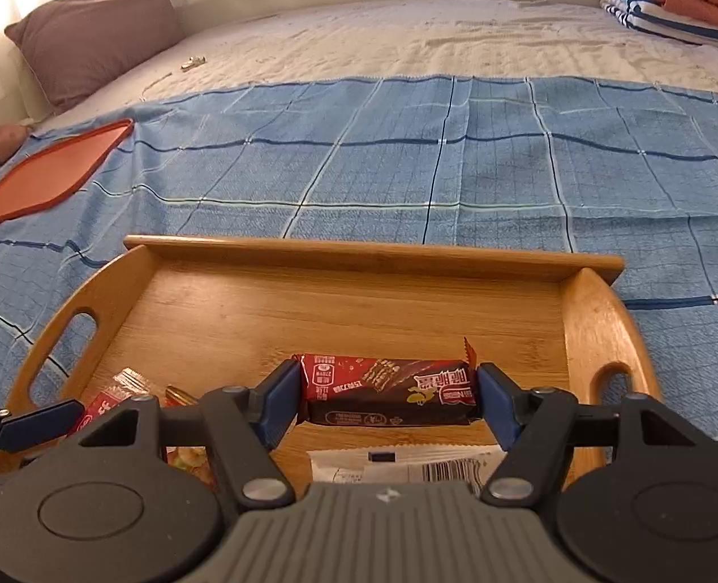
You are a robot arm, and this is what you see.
Which sits further from the lens, the spot at 496,156 or the spot at 485,462? -> The spot at 496,156
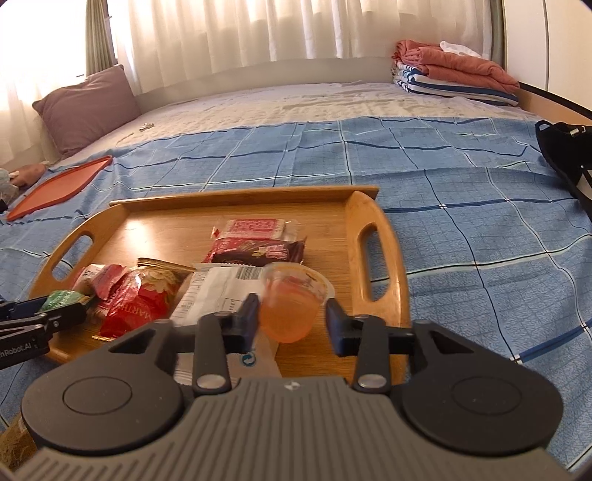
Which sits further from the lens, the spot at 483,304 or the spot at 434,43? -> The spot at 434,43
